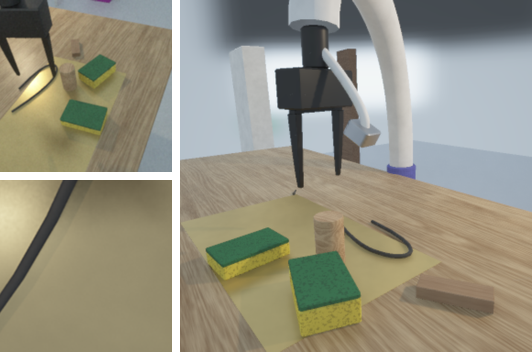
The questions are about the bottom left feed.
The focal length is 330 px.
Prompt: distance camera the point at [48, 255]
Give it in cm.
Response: 18.9 centimetres or so.

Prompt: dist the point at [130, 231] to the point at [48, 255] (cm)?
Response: Best guess: 4.7 centimetres.

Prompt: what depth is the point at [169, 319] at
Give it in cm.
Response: Estimated at 20.2 centimetres.

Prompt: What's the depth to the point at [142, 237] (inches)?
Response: The camera is 7.1 inches from the point at [142, 237].

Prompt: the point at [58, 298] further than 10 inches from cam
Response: No.

